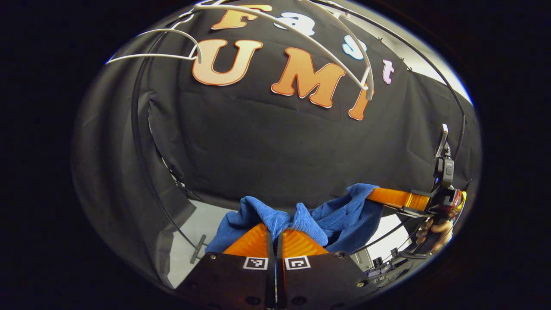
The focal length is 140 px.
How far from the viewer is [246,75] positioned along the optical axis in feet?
1.71

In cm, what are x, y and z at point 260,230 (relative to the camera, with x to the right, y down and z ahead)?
(-1.4, 7.9, 11.1)

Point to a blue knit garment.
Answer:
(310, 217)

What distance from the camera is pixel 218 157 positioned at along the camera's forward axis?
2.526ft

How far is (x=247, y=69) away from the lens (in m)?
0.50

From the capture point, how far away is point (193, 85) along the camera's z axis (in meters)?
0.51

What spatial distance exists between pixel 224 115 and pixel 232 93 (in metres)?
0.14

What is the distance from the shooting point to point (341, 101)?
633 mm

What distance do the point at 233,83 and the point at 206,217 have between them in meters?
1.05

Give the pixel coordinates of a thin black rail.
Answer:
(140, 151)

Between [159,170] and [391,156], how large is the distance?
5.389ft

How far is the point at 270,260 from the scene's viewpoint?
6.6 cm

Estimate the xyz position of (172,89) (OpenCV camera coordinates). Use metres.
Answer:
(-0.548, -0.407, 0.497)

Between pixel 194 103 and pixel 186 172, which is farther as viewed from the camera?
pixel 186 172

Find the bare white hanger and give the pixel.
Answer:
[276,19]

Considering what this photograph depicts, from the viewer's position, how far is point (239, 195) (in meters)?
0.98

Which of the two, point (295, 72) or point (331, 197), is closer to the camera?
point (295, 72)

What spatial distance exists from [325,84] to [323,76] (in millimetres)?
48

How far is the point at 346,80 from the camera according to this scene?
1.844ft

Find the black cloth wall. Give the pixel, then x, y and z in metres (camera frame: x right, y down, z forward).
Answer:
(275, 142), at (0.003, -0.087, 0.756)

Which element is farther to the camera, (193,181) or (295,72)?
(193,181)
